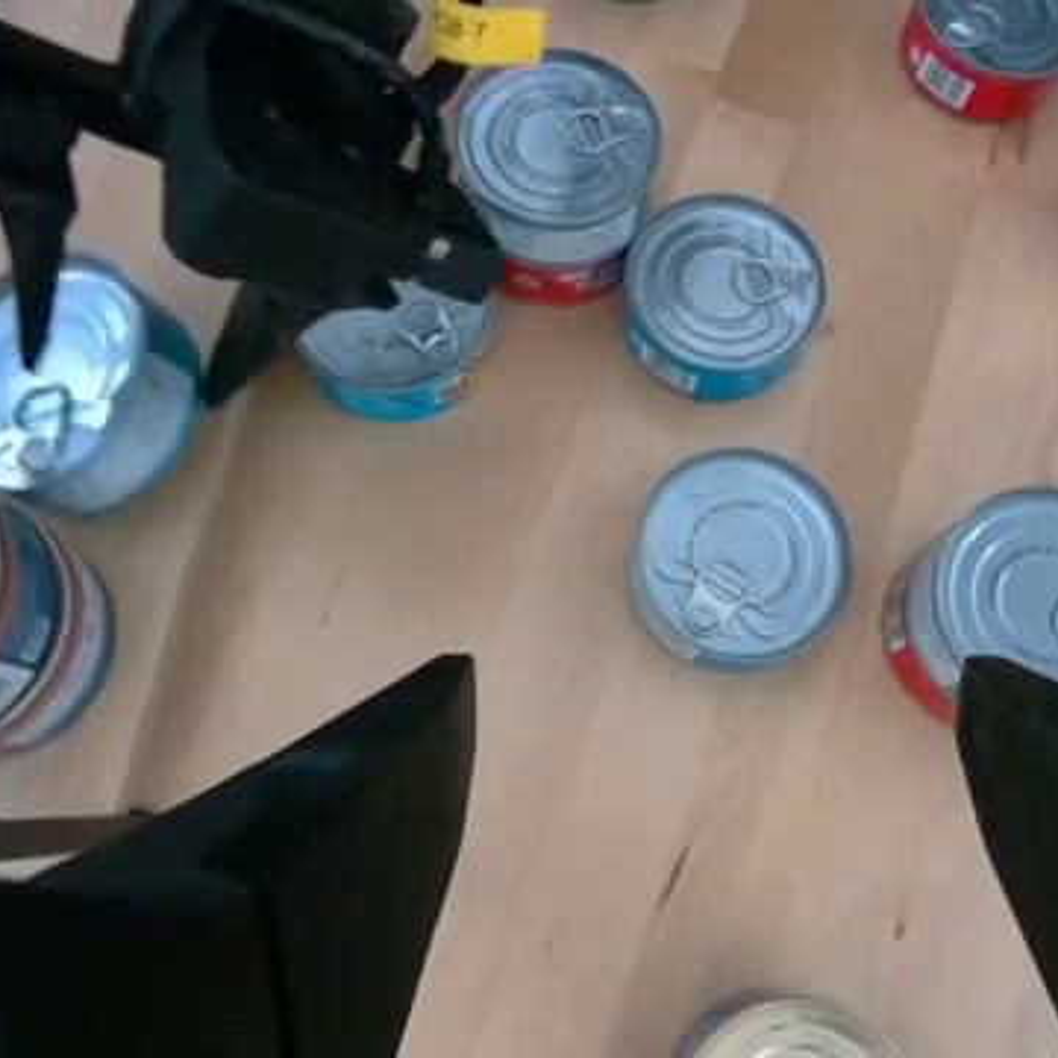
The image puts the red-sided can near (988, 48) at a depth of 454 millimetres.
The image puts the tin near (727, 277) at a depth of 405 millimetres.
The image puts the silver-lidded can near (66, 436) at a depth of 306 millimetres.
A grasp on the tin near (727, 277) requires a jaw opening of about 84 millimetres.
